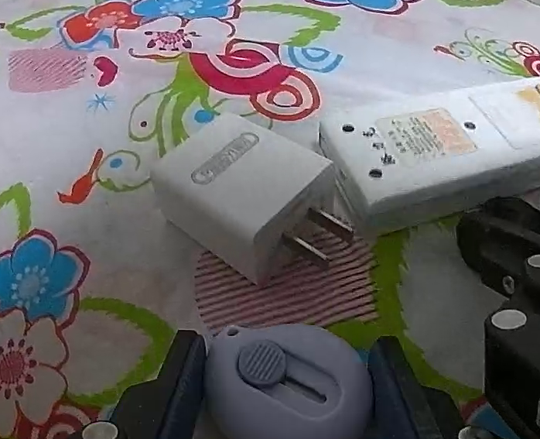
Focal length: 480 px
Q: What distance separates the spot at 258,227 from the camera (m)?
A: About 0.128 metres.
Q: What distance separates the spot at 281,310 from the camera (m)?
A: About 0.139 metres.
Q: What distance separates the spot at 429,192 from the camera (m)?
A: About 0.144 metres.
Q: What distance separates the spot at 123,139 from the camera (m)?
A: About 0.193 metres.
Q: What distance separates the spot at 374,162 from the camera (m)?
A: About 0.148 metres.
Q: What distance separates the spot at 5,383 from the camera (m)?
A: About 0.125 metres.
